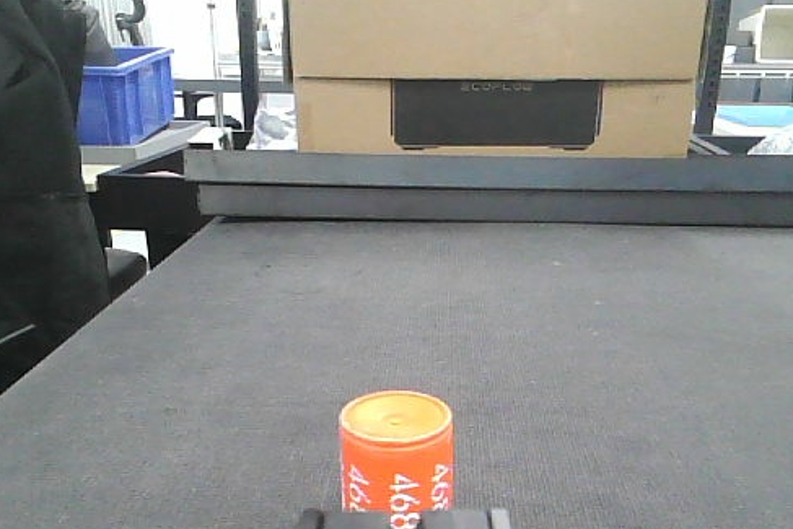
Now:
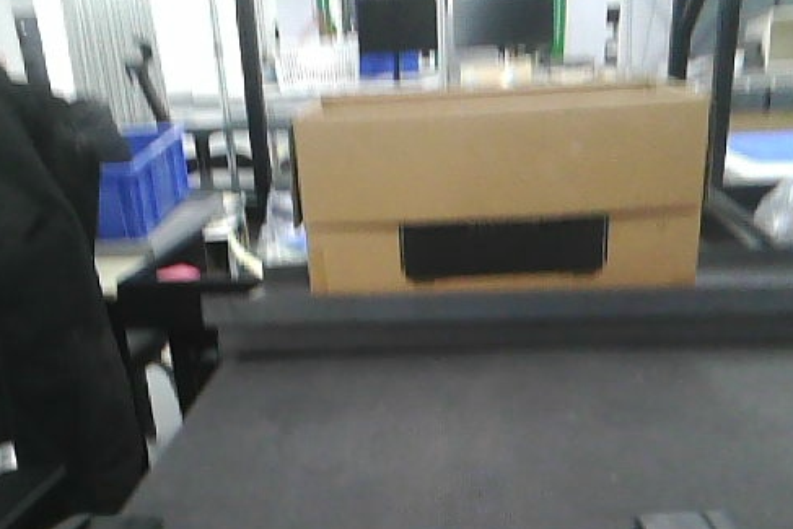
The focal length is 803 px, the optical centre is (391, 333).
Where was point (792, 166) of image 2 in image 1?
[779, 129]
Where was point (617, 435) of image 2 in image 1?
[603, 276]
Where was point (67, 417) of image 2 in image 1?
[39, 279]
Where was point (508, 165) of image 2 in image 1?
[505, 22]
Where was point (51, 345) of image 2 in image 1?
[26, 201]
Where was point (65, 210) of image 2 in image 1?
[48, 64]
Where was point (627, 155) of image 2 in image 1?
[625, 19]
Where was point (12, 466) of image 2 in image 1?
out of view
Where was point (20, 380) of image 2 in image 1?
out of view
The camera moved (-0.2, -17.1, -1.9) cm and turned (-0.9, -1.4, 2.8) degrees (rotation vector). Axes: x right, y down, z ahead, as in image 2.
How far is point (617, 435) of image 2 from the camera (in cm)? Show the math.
Same point in image 1: (603, 276)
Lens distortion: small
With the camera's turn undone = (603, 276) rotated by (0.9, 1.4, -2.8) degrees = (621, 252)
Parallax in y = 252 - 435 = -183 px
Pixels from centre = 252 - 333 = -81 px
Depth = (focal length × move down - pixels from centre × move ahead) / parallax = (803 × (-17.1) - (-81) × (-1.9)) / (-183) = (-13731.3 - 153.9) / (-183) = -13885.2 / (-183) = 75.9 cm
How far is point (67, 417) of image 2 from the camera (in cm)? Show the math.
Same point in image 1: (39, 279)
Lens distortion: small
With the camera's turn undone = (39, 279) rotated by (0.9, 1.4, -2.8) degrees = (59, 284)
Parallax in y = 284 - 417 = -133 px
Pixels from centre = 284 - 333 = -49 px
Depth = (focal length × move down - pixels from centre × move ahead) / parallax = (803 × (-17.1) - (-49) × (-1.9)) / (-133) = (-13731.3 - 93.1) / (-133) = -13824.4 / (-133) = 103.9 cm
